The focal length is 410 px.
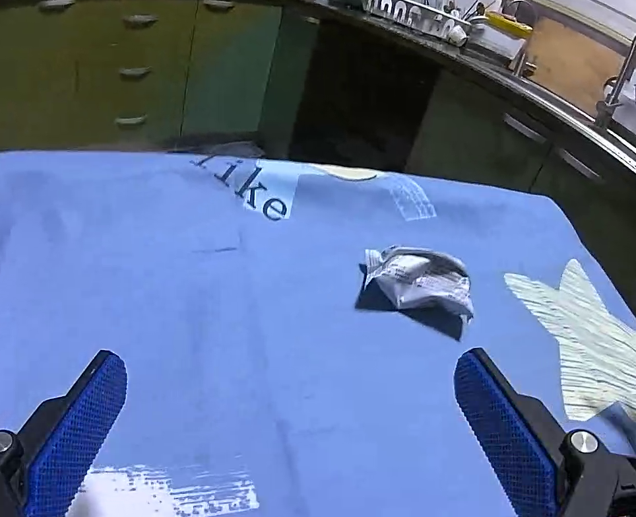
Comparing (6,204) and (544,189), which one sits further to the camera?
(544,189)

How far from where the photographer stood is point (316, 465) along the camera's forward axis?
17.8cm

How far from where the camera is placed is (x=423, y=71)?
1.107 metres

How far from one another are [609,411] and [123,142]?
177.2cm

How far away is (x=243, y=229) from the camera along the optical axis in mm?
292

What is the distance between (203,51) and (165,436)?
1.649 m

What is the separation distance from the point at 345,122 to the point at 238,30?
0.624 metres

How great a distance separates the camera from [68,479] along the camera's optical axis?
6.7 centimetres

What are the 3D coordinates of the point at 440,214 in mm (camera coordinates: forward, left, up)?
(374, -117, 41)

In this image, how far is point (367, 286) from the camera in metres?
0.285

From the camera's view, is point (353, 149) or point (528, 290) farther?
point (353, 149)

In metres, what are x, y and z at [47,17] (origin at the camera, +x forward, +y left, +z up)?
(1.006, 0.933, 0.849)

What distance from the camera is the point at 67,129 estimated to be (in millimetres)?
1337

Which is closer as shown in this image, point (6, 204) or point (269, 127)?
point (6, 204)

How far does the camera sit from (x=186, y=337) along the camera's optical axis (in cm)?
21.3

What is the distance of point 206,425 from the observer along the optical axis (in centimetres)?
17.8

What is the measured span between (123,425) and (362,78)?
136.5cm
